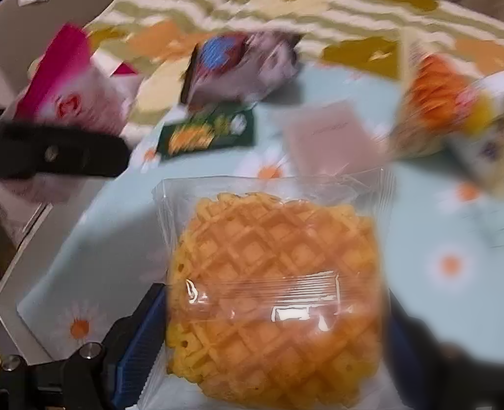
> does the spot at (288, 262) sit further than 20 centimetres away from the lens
nope
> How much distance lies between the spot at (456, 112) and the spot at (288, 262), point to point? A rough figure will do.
about 18 centimetres
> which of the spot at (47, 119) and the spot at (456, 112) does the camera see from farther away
the spot at (456, 112)
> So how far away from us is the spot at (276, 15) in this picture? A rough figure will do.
about 82 centimetres
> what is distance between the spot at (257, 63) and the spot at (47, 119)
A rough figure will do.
about 23 centimetres
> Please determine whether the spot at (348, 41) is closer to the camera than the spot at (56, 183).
nope
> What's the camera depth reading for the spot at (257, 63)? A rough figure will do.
about 27 centimetres
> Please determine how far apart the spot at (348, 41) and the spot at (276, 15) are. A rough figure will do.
about 28 centimetres
